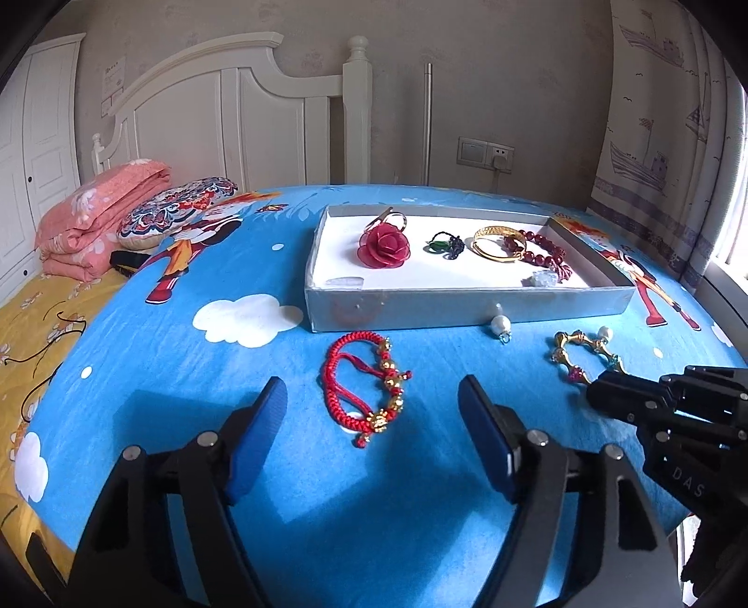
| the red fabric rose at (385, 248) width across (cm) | 4.2 |
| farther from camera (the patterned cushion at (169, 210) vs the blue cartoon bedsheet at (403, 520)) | patterned cushion |
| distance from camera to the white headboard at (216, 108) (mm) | 710 |
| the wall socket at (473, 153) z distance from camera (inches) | 28.9 |
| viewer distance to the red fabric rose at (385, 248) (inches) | 9.4 |
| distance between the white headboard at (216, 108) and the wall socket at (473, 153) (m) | 0.871 |
